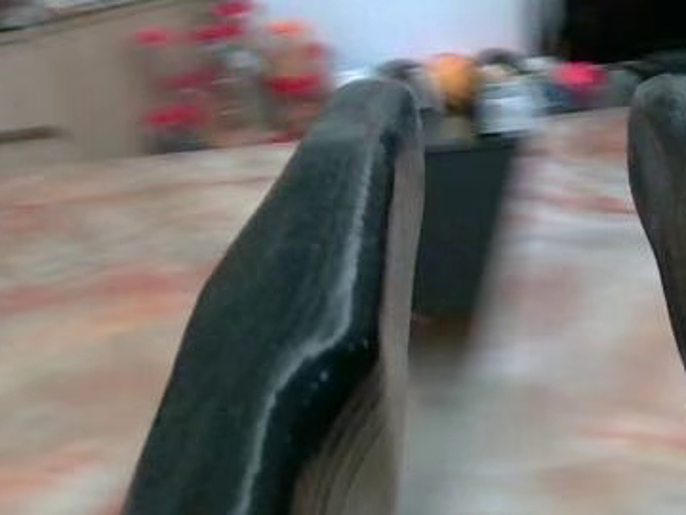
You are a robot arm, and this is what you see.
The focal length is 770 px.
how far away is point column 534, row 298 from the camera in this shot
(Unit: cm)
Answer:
38.6 cm, roughly.
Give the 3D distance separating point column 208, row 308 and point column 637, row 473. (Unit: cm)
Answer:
That's roughly 22.5 cm.
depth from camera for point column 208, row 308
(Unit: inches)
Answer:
2.6 in, roughly.
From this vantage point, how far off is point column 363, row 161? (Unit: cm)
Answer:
That's 7.0 cm.
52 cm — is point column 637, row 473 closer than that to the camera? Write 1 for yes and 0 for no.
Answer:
1
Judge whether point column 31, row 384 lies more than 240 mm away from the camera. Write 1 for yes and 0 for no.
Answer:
1
